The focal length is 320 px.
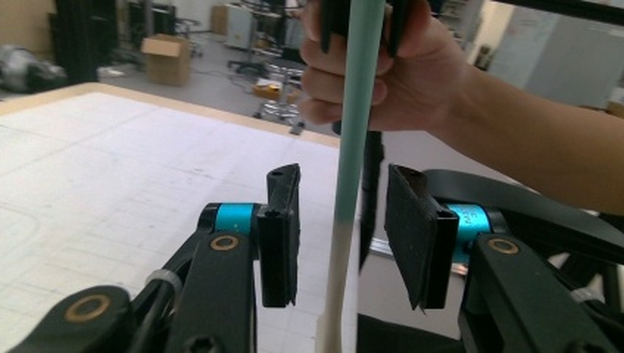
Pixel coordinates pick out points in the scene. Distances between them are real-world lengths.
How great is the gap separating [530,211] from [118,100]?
2.124 ft

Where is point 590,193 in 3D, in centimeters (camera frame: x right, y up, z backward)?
(23.6, -1.5, -26.9)

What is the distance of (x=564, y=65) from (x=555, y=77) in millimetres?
122

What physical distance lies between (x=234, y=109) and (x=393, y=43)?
2513mm

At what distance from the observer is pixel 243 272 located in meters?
0.060

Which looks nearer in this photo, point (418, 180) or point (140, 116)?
point (418, 180)

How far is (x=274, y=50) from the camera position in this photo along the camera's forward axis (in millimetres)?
3977

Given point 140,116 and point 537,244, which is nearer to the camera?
point 537,244

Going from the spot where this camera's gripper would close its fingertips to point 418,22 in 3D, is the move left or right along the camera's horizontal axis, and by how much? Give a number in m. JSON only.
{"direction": "right", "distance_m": 0.042}

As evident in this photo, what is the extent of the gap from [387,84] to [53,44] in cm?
351.3

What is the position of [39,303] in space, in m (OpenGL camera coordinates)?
(-0.186, -0.087, -0.216)

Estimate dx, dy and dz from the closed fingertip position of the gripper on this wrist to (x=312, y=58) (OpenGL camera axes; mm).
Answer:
(-9, 72, -60)

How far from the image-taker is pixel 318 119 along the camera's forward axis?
7.63 inches

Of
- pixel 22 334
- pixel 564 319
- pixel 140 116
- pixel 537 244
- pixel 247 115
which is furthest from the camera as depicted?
pixel 247 115

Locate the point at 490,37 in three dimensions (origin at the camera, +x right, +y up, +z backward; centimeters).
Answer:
(190.9, 148.7, -339.1)

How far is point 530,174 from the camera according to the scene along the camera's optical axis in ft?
0.875

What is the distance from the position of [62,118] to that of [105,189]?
21.7 cm

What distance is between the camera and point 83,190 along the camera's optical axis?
1.079 feet

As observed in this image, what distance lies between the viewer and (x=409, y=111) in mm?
222

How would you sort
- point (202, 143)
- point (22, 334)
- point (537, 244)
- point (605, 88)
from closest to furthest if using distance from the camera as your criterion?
1. point (22, 334)
2. point (537, 244)
3. point (202, 143)
4. point (605, 88)

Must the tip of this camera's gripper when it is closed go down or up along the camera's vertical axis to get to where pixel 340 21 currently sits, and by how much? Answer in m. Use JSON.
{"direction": "up", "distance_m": 0.088}

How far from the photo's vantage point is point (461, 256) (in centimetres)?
7.8

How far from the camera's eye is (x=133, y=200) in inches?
12.99

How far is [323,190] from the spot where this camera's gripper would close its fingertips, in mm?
310

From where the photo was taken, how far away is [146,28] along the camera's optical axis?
325.4cm

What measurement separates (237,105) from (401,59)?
259.1cm

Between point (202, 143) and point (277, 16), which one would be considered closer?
point (202, 143)
